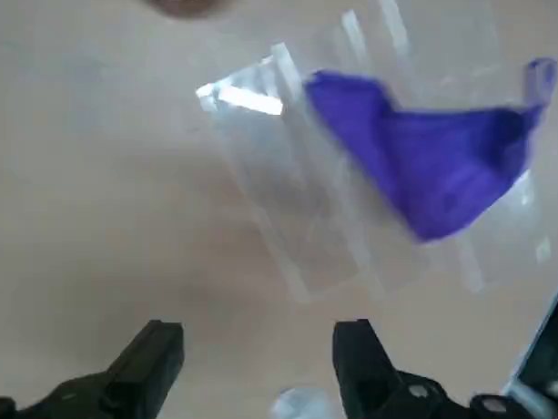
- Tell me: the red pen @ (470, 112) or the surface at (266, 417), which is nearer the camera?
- This image doesn't seem to have a red pen in it.
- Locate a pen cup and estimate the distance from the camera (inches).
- I don't see a pen cup.
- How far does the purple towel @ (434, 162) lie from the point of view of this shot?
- 12.0 in.
